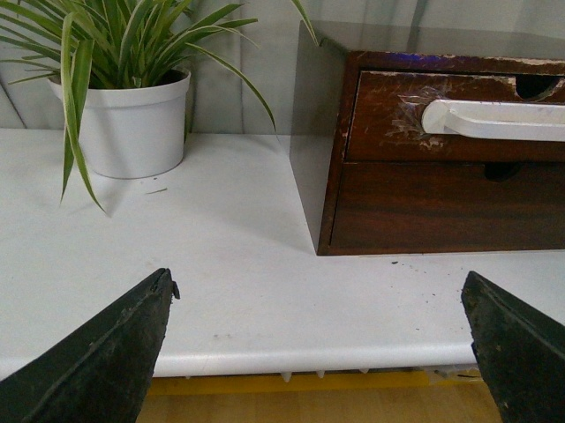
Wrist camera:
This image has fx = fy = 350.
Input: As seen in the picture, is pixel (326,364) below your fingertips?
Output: Yes.
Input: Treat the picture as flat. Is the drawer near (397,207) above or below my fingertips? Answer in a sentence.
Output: The drawer near (397,207) appears above the fingertips in the picture.
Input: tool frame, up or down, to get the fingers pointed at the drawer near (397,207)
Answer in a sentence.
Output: In the gripper's own frame, the vertical direction toward the drawer near (397,207) is down.
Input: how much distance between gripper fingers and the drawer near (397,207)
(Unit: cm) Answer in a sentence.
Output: Distance from the claw tips to the drawer near (397,207) is estimated at 27.7 cm.
